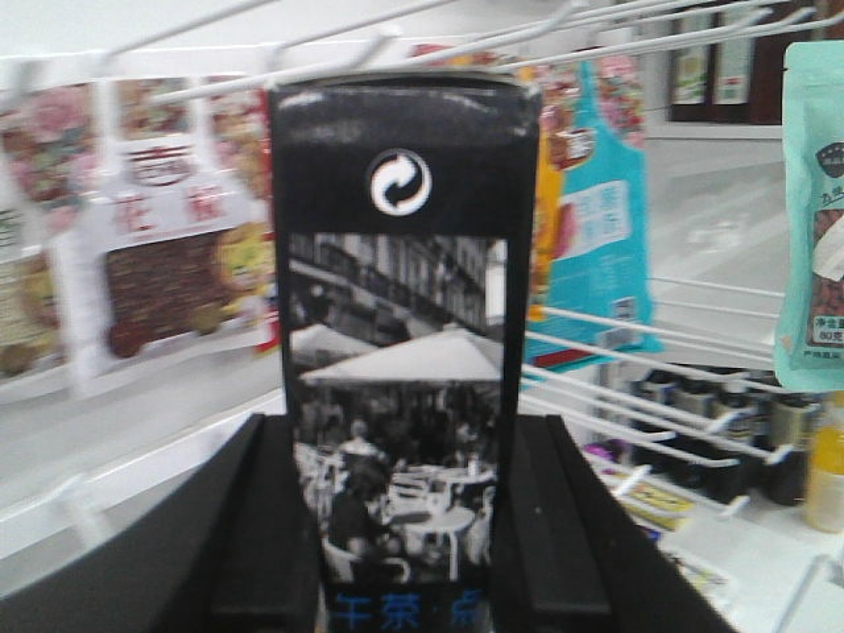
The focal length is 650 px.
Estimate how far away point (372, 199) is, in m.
0.076
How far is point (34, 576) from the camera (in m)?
0.454
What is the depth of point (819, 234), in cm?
32.7
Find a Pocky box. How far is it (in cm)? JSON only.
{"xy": [405, 172], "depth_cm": 7.6}
